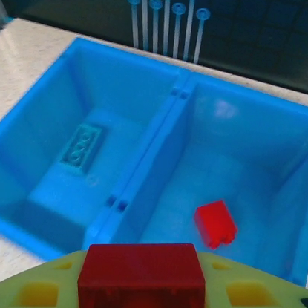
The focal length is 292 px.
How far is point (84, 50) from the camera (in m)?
0.35
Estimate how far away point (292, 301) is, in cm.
6.1
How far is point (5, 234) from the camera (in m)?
0.29
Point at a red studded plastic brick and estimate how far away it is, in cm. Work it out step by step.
Position in the image: (141, 276)
Endpoints: (78, 289), (204, 289)
Size in pixels = 204 − 78 = 126 px
Actual size ≈ 2.8 cm
Depth = focal length × actual size ÷ size in pixels = 292 × 2.8 ÷ 126 = 6.5 cm
